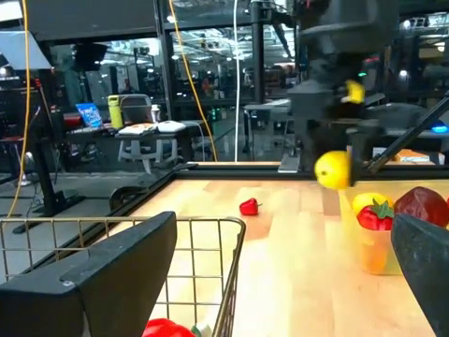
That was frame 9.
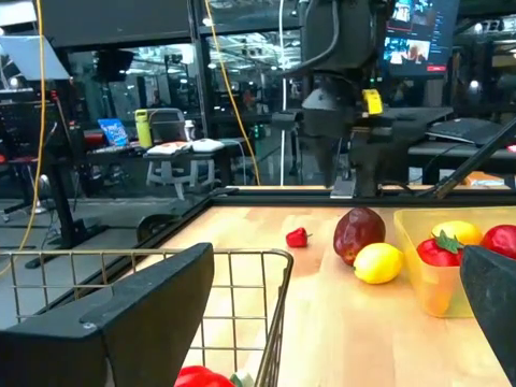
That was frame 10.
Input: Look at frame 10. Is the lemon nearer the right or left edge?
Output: Right
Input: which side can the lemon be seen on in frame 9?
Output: Right
